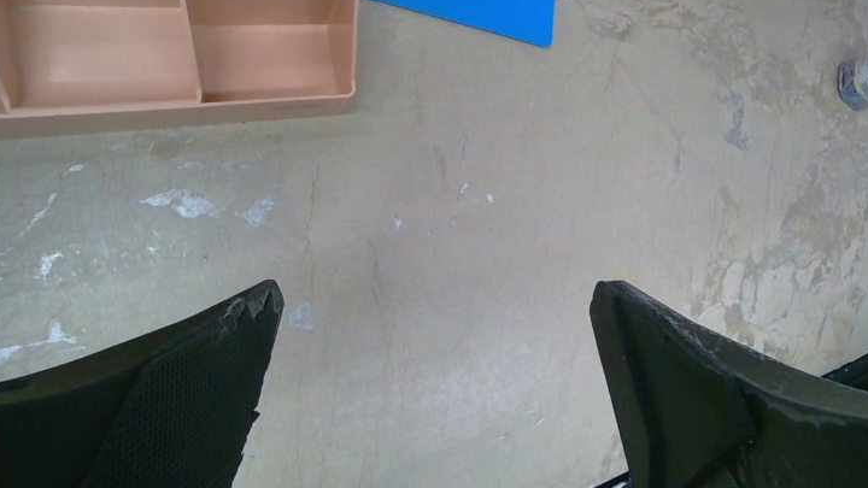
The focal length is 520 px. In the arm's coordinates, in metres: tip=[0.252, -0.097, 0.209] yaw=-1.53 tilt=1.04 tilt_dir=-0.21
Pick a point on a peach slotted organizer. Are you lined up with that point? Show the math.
Peach slotted organizer: at (152, 29)
Spot straight below the gripper: (337, 287)
Error right in the image ≈ -0.109 m
Error up in the image ≈ 0.138 m
Image right, in the arm's axes = (cos(yaw), sin(yaw)) = (cos(-1.53), sin(-1.53)) = (0.041, -0.999)
Image up, in the arm's axes = (-sin(yaw), cos(yaw)) = (0.999, 0.041)
Move = error right × image right + error up × image up = -0.109 × (0.041, -0.999) + 0.138 × (0.999, 0.041) = (0.133, 0.115) m
Target = tip + move = (0.252, -0.097) + (0.133, 0.115) = (0.385, 0.018) m
Distance to move = √(0.133² + 0.115²) = 0.176 m
Lined up (within 0.02 m)? 0.176 ≥ 0.02, so no
